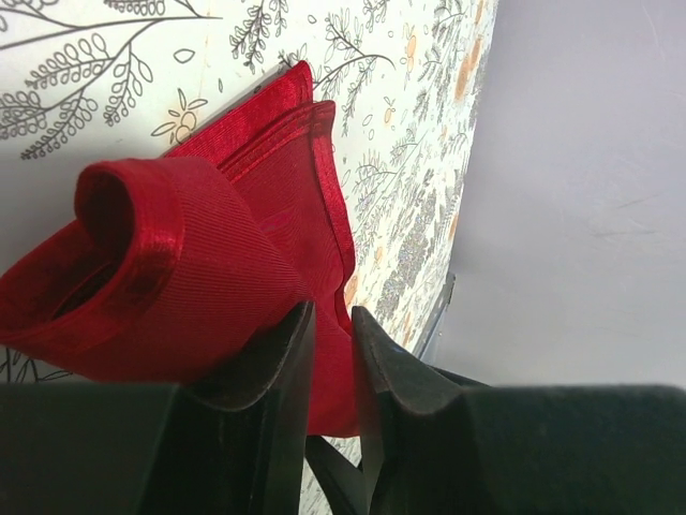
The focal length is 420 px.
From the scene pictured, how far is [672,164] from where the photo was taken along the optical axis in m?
0.464

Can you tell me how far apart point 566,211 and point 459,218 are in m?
0.144

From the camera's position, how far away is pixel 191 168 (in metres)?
0.092

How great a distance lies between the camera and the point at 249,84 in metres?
0.125

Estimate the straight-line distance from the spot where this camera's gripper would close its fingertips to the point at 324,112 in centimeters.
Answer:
7.5

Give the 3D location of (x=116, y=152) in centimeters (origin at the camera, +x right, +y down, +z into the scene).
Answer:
(-4.8, -2.4, 9.2)

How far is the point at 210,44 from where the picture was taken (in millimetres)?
107

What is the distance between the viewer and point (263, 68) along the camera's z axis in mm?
128

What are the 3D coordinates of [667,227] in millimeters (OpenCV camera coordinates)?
(405, -41, 505)

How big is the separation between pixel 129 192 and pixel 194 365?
44 mm

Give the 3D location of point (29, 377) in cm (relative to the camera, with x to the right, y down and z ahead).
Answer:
(-6.6, 2.5, 8.9)

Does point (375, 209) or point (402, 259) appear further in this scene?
point (402, 259)

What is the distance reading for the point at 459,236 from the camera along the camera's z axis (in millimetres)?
654

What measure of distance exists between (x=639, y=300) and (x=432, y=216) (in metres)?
0.370

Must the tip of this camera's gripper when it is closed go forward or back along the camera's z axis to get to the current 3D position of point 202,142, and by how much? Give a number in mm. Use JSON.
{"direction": "back", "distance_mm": 37}

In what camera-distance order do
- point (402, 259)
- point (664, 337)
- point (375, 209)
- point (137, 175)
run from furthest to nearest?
1. point (664, 337)
2. point (402, 259)
3. point (375, 209)
4. point (137, 175)

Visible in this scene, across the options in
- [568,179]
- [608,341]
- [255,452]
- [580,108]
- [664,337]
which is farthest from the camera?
[608,341]

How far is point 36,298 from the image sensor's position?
81 millimetres

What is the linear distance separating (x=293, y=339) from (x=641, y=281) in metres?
0.622

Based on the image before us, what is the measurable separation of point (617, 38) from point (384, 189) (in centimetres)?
35.2

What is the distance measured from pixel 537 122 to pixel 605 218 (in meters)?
0.154

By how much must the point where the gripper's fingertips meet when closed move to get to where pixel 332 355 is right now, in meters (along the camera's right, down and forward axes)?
(0.001, 0.022, 0.030)

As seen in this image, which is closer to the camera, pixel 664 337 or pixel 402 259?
pixel 402 259

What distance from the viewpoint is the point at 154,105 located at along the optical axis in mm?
98

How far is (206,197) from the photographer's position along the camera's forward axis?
0.297ft

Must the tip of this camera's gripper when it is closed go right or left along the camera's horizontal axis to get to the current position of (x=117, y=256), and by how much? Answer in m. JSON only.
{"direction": "left", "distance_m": 0.045}
